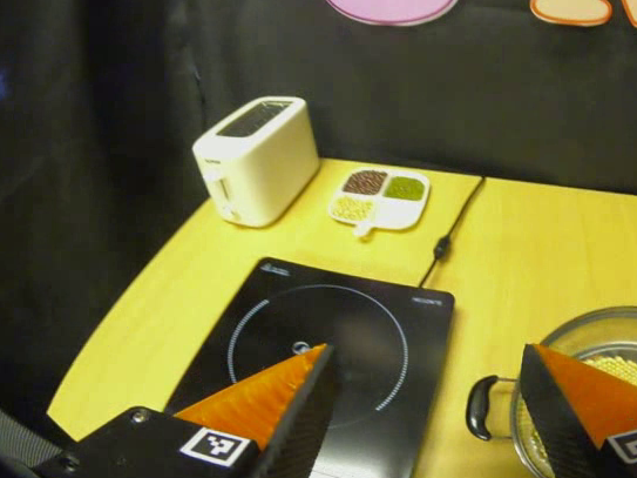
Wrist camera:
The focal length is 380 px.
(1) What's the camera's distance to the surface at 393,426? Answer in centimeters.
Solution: around 30.6 cm
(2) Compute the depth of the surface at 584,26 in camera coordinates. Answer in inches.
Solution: around 13.5 in
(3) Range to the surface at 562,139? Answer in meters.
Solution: around 0.492 m
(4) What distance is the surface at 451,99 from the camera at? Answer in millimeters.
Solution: around 540 mm
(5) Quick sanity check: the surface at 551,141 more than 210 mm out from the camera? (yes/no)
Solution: yes
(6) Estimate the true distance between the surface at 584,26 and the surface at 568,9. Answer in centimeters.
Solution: around 3.8 cm
